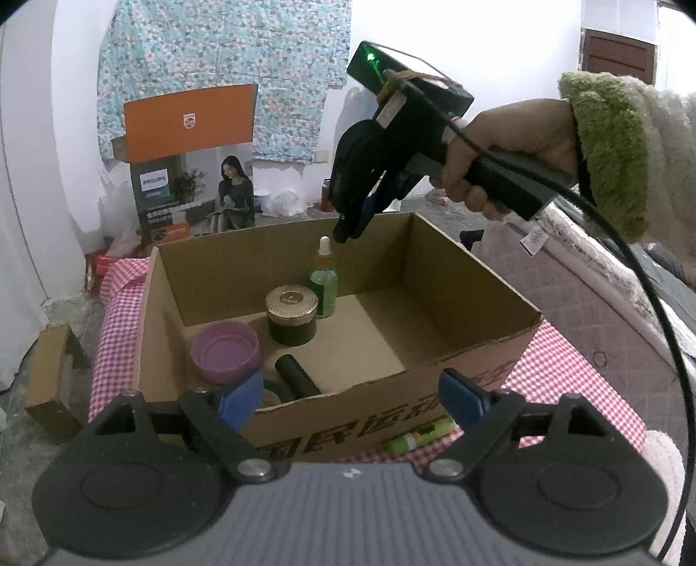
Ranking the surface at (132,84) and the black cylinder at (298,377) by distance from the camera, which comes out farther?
surface at (132,84)
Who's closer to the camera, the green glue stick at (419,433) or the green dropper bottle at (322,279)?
green glue stick
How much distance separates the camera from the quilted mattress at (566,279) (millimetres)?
621
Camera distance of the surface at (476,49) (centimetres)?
162
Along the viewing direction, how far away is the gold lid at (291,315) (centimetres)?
33
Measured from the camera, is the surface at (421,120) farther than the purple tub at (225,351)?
No
